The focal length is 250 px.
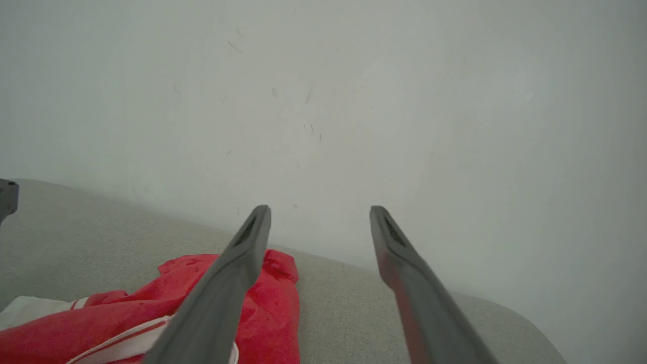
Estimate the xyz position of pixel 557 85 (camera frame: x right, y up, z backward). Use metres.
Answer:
(0.345, 0.139, -0.345)

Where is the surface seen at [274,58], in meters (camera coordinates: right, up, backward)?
(-0.077, 0.206, -0.414)

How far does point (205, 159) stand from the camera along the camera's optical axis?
51.2 cm

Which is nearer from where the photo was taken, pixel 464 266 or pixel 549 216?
pixel 549 216

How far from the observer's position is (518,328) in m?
0.37

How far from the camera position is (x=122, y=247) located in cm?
34.7

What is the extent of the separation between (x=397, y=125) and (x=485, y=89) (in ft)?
0.45

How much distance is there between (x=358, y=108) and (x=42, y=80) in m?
0.71

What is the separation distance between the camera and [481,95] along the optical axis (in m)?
0.37

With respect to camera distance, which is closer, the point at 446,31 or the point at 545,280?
the point at 446,31

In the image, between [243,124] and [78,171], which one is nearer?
[243,124]

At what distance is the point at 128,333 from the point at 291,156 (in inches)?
13.31

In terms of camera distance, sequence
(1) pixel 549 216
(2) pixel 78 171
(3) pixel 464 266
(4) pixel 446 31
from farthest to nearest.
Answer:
(2) pixel 78 171 > (3) pixel 464 266 > (1) pixel 549 216 > (4) pixel 446 31

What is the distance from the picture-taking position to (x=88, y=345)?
0.597ft

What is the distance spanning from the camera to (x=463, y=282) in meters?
0.49

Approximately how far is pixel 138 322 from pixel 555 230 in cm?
59.9

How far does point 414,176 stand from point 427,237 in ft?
0.42

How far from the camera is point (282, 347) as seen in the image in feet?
0.73

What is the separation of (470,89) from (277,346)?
419 mm

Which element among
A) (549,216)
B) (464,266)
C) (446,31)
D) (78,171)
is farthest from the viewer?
(78,171)

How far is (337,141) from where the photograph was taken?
0.44 metres

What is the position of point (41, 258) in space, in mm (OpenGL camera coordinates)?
(-350, -97, -295)

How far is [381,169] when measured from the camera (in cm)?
44.3
